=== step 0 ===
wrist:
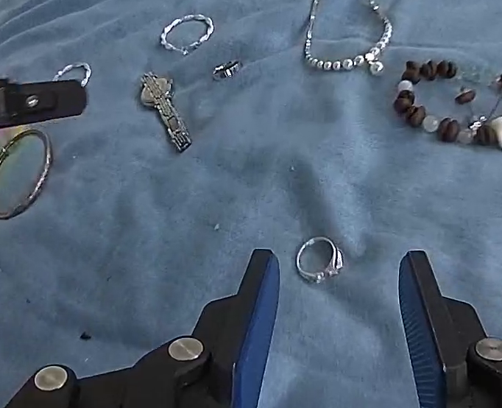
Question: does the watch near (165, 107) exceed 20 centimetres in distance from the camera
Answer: yes

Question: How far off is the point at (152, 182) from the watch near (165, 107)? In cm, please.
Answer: The watch near (165, 107) and the point at (152, 182) are 5.4 centimetres apart.

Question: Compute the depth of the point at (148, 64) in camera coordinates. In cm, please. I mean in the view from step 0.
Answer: The point at (148, 64) sits 30.0 centimetres from the camera.

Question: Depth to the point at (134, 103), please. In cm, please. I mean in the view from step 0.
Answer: Relative to the camera, the point at (134, 103) sits at a depth of 28.4 centimetres.

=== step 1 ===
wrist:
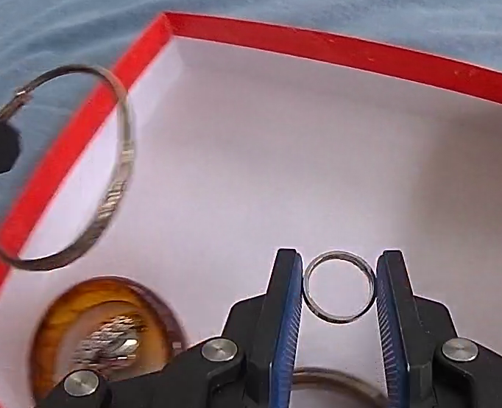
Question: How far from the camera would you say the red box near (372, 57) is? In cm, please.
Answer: The estimated depth of the red box near (372, 57) from the camera is 18.2 centimetres.

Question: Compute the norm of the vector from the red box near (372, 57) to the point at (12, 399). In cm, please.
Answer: The estimated distance from the point at (12, 399) to the red box near (372, 57) is 21.8 centimetres.

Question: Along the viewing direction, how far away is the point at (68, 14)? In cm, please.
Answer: Looking through the camera, the point at (68, 14) is about 31.9 centimetres away.

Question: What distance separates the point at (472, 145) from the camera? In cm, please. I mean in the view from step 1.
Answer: Seen from the camera, the point at (472, 145) lies at a depth of 17.9 centimetres.

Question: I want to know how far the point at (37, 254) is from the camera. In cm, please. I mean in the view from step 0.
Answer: The distance from the camera to the point at (37, 254) comes out to 25.1 centimetres.

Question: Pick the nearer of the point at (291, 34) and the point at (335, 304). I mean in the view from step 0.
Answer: The nearer to the camera, of the point at (291, 34) and the point at (335, 304), is the point at (335, 304).

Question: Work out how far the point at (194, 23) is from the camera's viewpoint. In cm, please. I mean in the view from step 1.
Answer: Seen from the camera, the point at (194, 23) lies at a depth of 21.7 centimetres.

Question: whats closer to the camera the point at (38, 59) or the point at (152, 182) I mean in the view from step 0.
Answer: Depth-wise, of the point at (38, 59) and the point at (152, 182), the nearer is the point at (152, 182).

